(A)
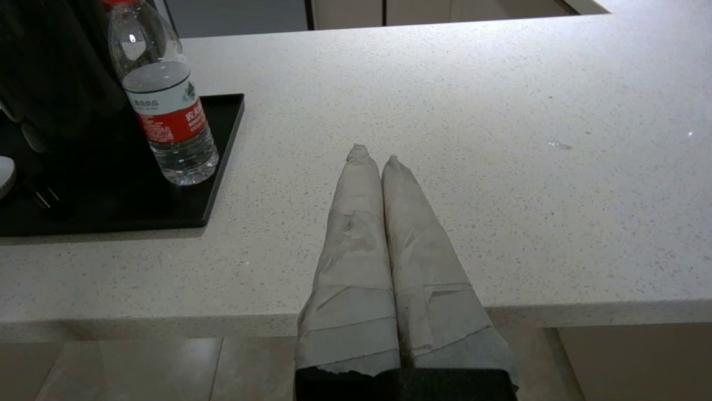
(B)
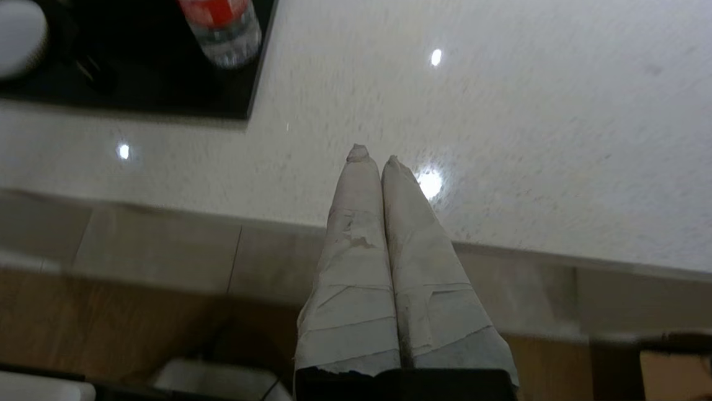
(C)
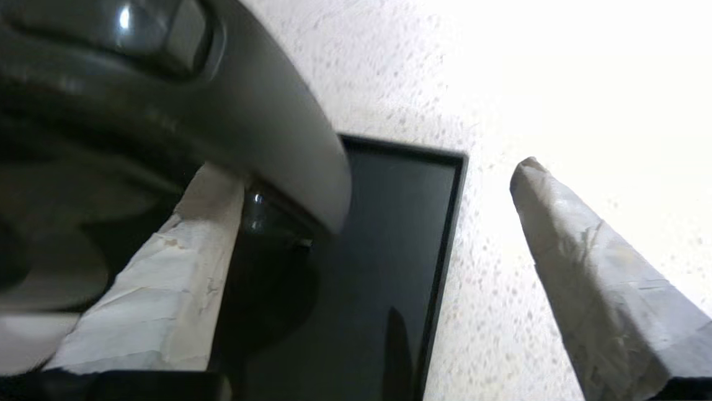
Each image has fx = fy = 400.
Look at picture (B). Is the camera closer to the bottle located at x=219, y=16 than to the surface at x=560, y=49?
yep
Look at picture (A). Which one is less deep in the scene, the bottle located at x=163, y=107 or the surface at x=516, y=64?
the bottle located at x=163, y=107
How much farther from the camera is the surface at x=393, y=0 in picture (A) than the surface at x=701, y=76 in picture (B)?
143.2 centimeters
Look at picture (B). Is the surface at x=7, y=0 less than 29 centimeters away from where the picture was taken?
nope
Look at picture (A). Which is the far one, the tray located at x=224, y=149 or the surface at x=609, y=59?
the surface at x=609, y=59
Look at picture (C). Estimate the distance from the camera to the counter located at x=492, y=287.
25.2 centimeters
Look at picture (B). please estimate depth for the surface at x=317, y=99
39.4 centimeters
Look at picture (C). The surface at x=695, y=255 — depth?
23.9 centimeters
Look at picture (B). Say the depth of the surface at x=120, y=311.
109.2 centimeters
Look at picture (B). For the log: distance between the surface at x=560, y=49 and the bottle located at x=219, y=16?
33.7 centimeters
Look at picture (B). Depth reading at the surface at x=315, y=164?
37.0 centimeters
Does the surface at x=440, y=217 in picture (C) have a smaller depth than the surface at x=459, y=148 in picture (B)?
yep
